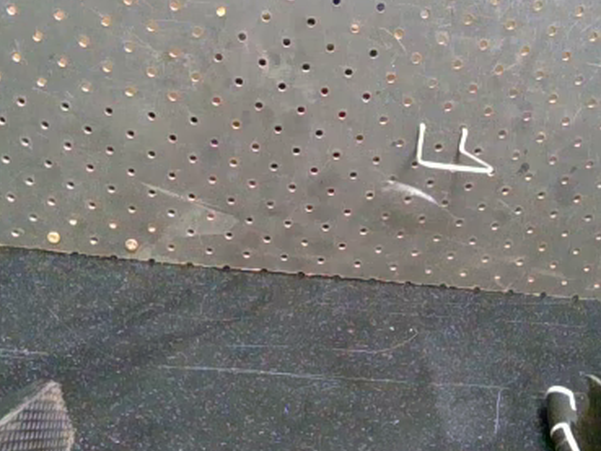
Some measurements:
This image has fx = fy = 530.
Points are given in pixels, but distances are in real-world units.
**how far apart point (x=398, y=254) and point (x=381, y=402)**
Best guess: 11.7 cm.

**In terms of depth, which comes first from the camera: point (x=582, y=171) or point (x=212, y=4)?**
Point (x=212, y=4).

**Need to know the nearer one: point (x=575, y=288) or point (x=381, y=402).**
I'd say point (x=381, y=402).

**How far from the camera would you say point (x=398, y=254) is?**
38.2 cm from the camera.

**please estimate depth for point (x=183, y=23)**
Looks like 30.5 cm.

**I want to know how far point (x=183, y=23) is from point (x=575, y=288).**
Roughly 33.8 cm.

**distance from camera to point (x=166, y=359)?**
Somewhere near 30.7 cm.

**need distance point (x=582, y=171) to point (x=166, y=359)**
Roughly 29.4 cm in a straight line.

